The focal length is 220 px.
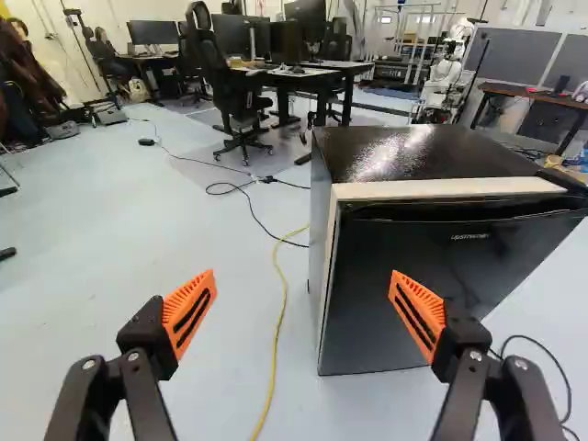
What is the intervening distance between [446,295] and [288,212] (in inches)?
49.13

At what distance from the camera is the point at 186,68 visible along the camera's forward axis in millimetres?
3239

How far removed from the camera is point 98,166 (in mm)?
2271

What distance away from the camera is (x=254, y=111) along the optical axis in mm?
1937

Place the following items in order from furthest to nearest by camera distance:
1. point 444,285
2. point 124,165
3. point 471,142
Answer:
1. point 124,165
2. point 471,142
3. point 444,285

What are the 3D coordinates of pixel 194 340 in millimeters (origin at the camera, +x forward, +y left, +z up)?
(944, 470, -481)

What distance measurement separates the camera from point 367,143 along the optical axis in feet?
1.784

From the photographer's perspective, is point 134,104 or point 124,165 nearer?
point 124,165

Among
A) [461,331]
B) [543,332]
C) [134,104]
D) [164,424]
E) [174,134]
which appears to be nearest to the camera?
[164,424]

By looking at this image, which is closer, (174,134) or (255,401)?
(255,401)

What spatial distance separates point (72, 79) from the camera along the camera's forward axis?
13.403ft

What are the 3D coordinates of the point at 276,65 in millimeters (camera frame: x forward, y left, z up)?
(1956, 243, 1467)

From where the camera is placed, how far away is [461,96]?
102.35 inches

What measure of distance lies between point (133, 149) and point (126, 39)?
344.0cm

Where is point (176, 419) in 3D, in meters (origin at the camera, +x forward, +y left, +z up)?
(0.738, 0.434, -0.654)

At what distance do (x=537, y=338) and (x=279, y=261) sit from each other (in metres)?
1.273

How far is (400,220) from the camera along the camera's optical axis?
0.361m

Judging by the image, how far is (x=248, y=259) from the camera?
129.4cm

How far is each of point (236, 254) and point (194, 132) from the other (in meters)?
2.549

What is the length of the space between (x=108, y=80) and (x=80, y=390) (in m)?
6.989

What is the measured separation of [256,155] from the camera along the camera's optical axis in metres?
2.439

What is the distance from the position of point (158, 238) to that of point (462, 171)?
1.630m

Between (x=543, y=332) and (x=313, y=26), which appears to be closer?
(x=543, y=332)
